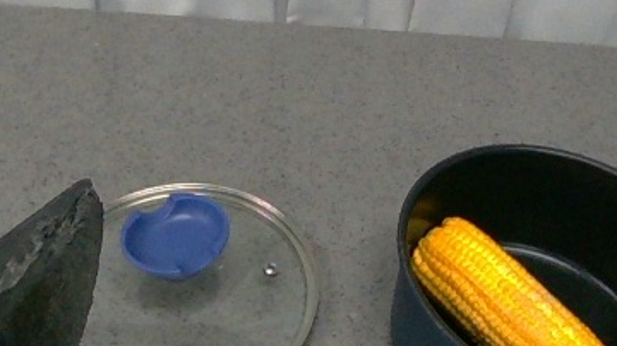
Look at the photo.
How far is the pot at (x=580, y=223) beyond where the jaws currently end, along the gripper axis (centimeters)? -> Close to 24.6 centimeters.
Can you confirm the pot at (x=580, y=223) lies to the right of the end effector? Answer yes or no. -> yes
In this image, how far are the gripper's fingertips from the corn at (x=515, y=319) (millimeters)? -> About 285 millimeters from the corn at (x=515, y=319).
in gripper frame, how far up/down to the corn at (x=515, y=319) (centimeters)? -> It's 21.5 centimeters down.
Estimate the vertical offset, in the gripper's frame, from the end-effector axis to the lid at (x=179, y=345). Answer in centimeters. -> Move 25.7 centimeters down.
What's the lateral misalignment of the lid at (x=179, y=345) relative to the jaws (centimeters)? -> Approximately 8.9 centimeters left.
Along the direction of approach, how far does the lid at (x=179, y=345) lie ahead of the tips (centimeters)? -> Roughly 18.2 centimeters ahead of the tips.
